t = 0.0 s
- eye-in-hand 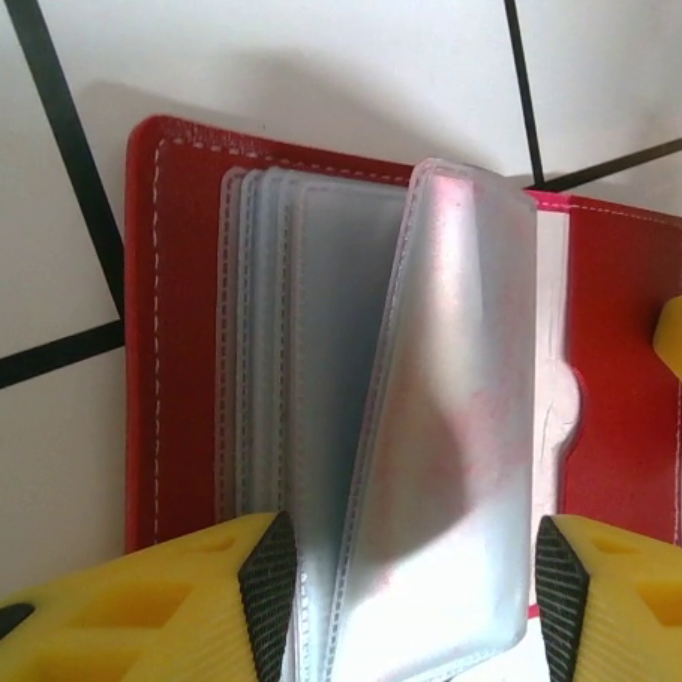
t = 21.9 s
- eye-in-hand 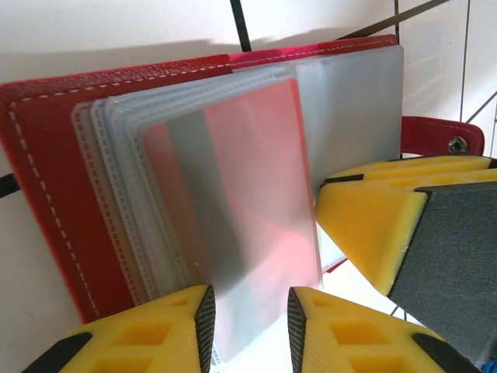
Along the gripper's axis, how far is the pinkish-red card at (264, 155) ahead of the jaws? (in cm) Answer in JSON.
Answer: {"result_cm": 2.2}
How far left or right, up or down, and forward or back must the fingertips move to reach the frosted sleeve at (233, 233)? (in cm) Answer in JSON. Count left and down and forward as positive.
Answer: {"left_cm": 0.6, "down_cm": -1.8, "forward_cm": 1.0}
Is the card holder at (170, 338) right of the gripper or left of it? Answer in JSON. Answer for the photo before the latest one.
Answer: {"result": "left"}
